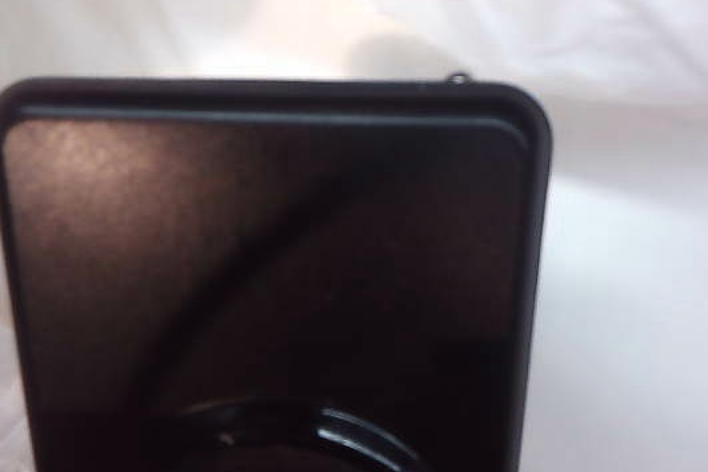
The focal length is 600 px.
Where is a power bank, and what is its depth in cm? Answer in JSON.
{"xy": [263, 272], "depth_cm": 8.0}
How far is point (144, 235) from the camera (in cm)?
7.9
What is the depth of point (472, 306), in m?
0.079
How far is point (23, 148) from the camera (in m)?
0.076
